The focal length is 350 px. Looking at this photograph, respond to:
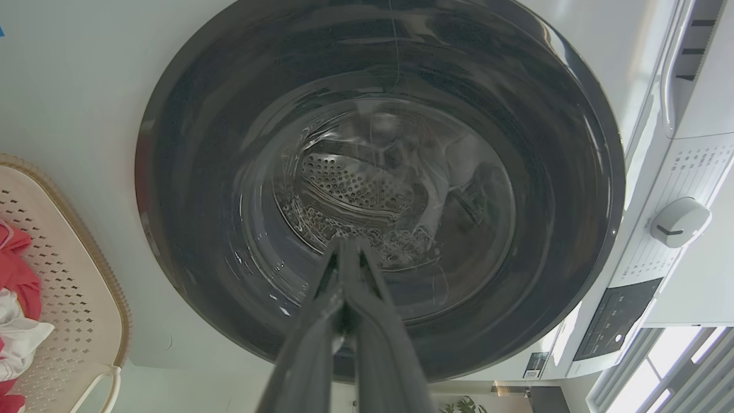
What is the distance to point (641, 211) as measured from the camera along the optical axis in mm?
395

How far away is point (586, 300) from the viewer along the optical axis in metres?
0.459

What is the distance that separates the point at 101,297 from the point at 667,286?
75.2 centimetres

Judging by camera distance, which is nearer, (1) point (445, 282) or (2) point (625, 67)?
(2) point (625, 67)

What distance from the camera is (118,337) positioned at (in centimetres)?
39.8

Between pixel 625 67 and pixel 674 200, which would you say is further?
pixel 674 200

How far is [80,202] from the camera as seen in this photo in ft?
1.163

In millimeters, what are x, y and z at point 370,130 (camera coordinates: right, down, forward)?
(3, -70, 331)

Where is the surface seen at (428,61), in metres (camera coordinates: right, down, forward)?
(0.047, -0.110, 0.278)

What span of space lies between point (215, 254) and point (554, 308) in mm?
365

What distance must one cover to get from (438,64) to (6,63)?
1.263 ft

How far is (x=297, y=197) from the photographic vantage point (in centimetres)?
38.5

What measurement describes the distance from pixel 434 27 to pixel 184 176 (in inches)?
9.84

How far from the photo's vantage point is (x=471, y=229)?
363mm

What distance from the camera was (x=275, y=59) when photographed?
28.1 centimetres

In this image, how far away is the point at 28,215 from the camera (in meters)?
0.324

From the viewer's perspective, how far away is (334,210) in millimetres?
396

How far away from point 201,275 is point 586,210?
386 mm

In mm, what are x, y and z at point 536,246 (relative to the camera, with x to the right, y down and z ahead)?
(161, 39, 337)

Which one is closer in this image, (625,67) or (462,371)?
(625,67)

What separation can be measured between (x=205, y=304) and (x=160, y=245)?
88 millimetres
